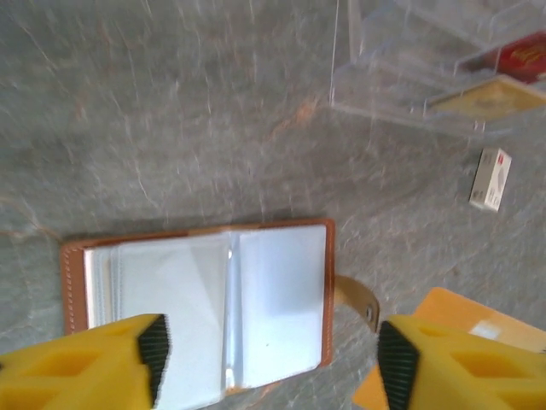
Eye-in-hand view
The gap from the gripper tips to the red card seen at [520, 55] is around 10.5 inches.
In the plane perpendicular to the gripper's axis, the tool must move to align with the tan card seen at [495, 98] by 6.6 inches to the right and 1.4 inches up.
The small white tag seen at [490, 179] is located 12.3 inches from the end effector's fingertips.
Looking through the camera, the tan card seen at [495, 98] is about 9.9 inches away.
